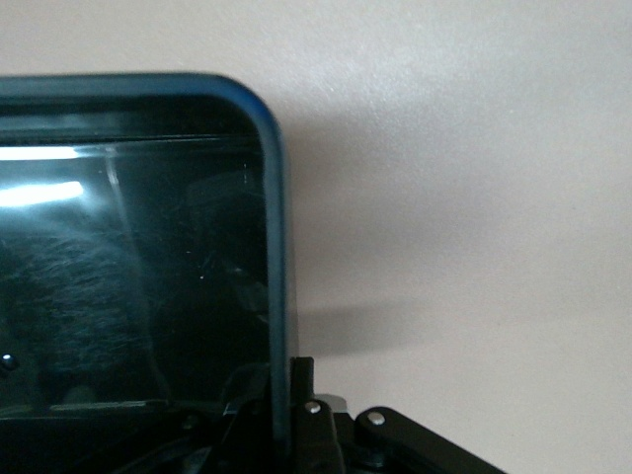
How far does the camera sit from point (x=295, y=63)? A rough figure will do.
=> 17 cm
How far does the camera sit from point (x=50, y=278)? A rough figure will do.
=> 19 cm
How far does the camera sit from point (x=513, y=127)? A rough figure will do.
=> 17 cm
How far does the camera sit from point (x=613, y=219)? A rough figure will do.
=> 18 cm
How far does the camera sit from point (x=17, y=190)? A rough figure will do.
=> 17 cm
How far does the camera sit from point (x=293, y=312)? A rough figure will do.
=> 19 cm
